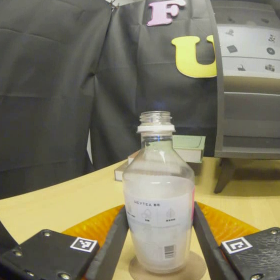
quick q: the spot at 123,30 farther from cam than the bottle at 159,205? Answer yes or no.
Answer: Yes.
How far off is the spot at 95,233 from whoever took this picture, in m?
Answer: 0.098 m.
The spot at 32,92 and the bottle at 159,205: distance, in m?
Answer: 0.909 m.
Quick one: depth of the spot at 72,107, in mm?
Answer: 919 mm.
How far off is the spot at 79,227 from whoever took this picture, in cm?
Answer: 10.3 cm.
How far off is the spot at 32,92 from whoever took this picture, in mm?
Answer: 694 mm.
